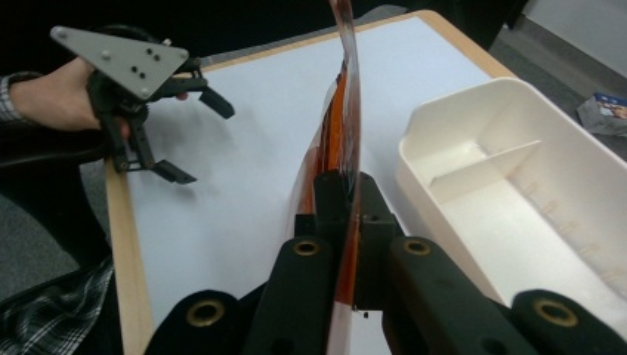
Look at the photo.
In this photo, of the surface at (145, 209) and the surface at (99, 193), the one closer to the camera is the surface at (145, 209).
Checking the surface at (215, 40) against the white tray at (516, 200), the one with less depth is the white tray at (516, 200).
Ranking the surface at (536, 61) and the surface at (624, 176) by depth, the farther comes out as the surface at (536, 61).
